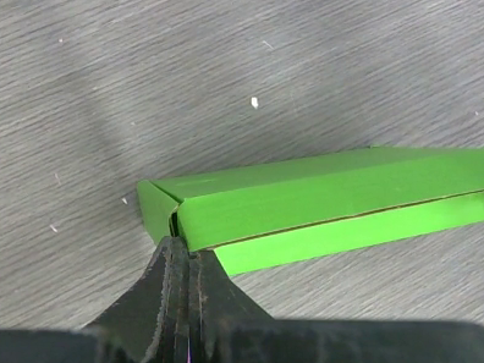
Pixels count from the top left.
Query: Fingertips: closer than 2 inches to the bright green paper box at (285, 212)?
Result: Yes.
